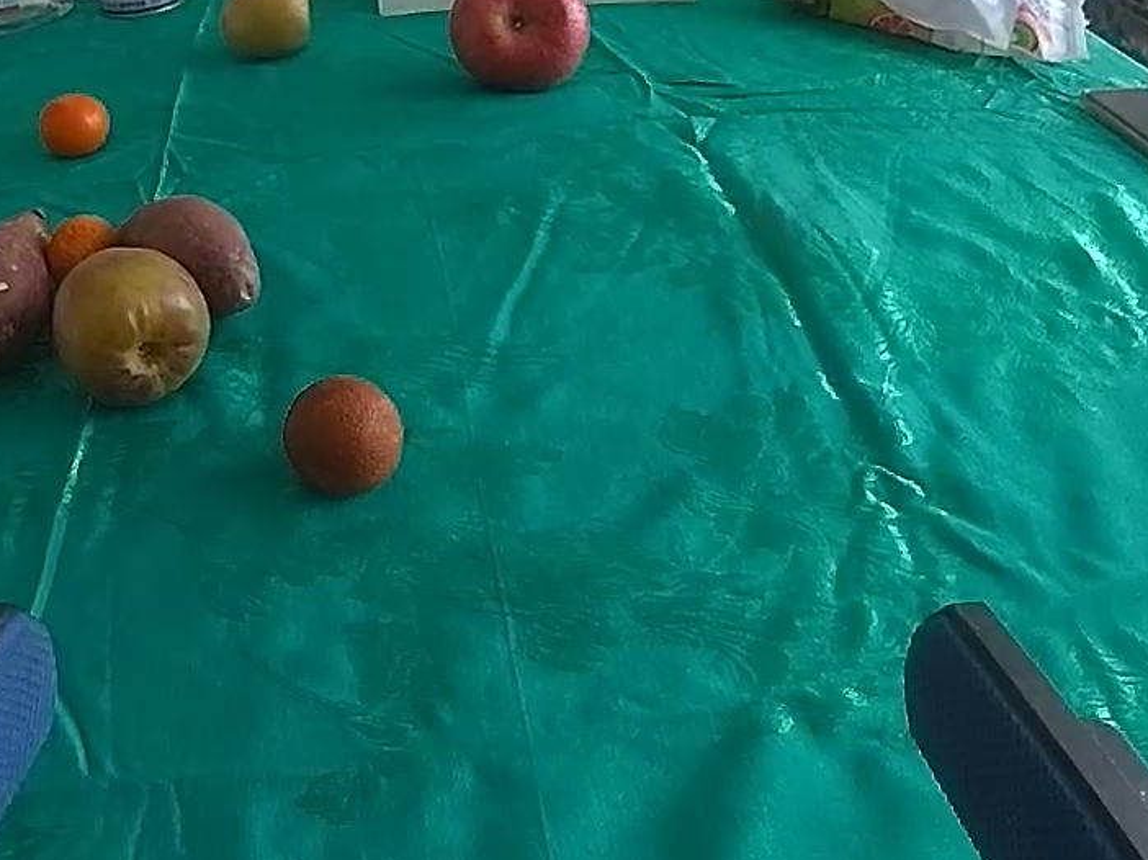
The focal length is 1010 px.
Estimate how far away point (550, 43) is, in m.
0.471
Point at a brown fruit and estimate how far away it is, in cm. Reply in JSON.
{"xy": [128, 321], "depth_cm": 28.3}
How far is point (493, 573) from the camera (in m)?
0.251
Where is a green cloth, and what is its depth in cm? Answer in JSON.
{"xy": [473, 844], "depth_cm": 18.9}
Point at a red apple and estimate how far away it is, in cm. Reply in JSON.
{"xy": [519, 18], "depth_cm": 47.2}
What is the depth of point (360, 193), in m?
0.412
